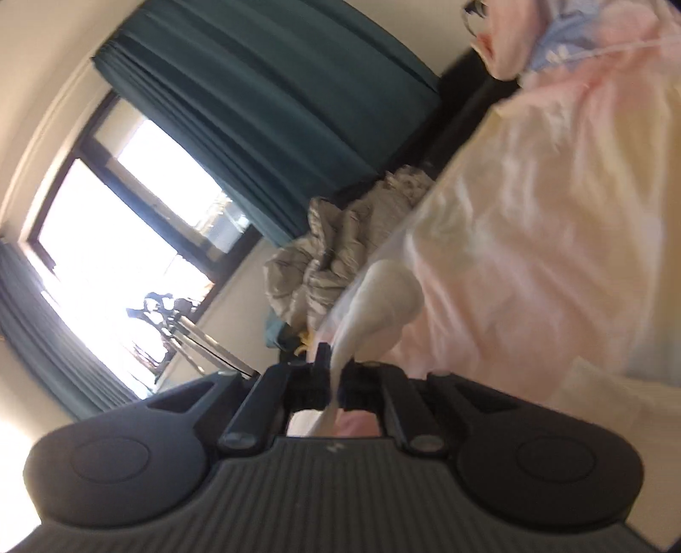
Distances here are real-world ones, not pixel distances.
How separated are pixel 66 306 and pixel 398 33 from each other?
2.536 meters

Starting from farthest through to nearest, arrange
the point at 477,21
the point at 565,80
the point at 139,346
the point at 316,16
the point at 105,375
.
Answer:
the point at 139,346
the point at 105,375
the point at 316,16
the point at 477,21
the point at 565,80

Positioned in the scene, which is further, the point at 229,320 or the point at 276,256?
the point at 229,320

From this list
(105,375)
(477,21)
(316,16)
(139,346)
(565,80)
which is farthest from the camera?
(139,346)

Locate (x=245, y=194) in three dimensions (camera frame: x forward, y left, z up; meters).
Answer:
(1.374, 0.402, 0.359)

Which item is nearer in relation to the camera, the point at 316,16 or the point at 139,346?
the point at 316,16

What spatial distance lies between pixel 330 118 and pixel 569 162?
4.395ft

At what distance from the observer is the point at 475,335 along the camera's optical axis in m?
0.264

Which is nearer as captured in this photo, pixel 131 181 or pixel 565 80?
pixel 565 80

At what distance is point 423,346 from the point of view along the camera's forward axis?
0.324 meters

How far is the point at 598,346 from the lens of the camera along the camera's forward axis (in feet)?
0.501

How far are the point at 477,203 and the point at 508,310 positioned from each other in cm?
18.8

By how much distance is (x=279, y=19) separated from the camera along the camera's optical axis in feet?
4.212

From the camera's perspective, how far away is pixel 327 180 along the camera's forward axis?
146.9cm

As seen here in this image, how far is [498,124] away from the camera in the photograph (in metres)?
0.461

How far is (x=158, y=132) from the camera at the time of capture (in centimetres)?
151.9

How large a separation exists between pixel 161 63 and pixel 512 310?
1.871 meters

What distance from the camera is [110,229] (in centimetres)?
160.5

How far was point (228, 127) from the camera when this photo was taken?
135.2cm

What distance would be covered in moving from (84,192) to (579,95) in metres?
2.318

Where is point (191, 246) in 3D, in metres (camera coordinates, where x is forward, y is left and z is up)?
(1.629, 0.785, 0.148)

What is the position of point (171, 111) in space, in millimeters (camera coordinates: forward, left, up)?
(1285, 811, 810)

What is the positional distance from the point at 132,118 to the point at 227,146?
2.655 feet
